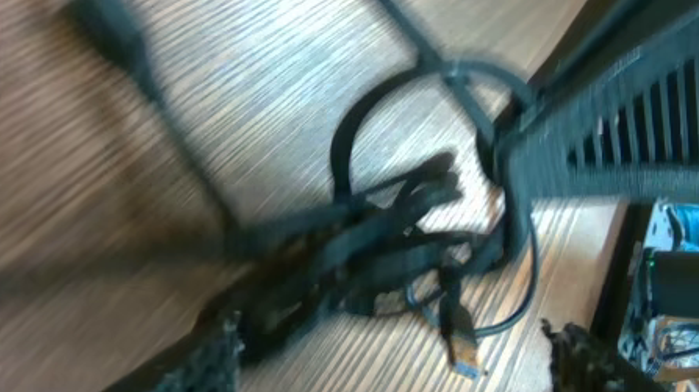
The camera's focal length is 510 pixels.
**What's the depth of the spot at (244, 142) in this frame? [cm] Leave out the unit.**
22.1

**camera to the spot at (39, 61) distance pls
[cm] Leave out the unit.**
17.4

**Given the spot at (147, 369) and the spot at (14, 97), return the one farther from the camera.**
spot at (14, 97)

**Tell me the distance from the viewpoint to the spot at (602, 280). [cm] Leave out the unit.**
45.9

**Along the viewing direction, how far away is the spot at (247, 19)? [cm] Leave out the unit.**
22.4

